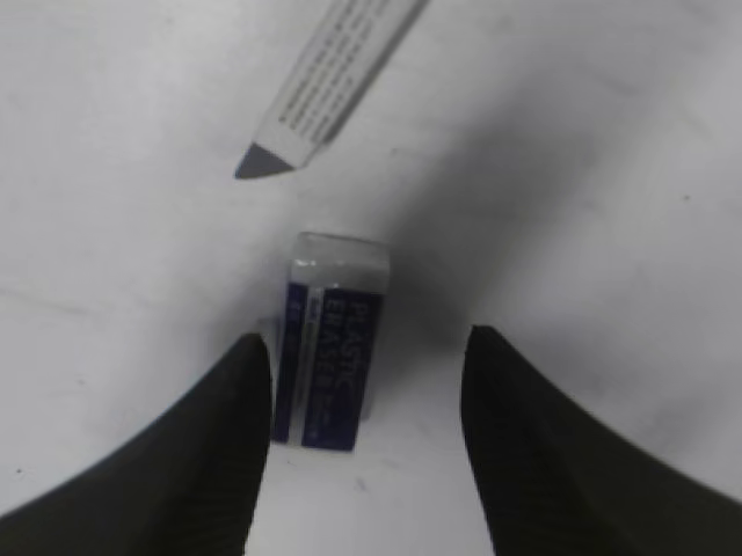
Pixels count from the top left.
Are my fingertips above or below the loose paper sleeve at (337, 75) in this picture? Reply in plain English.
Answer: The fingertips appear below the loose paper sleeve at (337, 75) in the picture.
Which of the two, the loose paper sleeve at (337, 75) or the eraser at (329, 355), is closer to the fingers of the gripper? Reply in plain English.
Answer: My pick is the eraser.
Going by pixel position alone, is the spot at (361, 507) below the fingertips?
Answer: Yes.
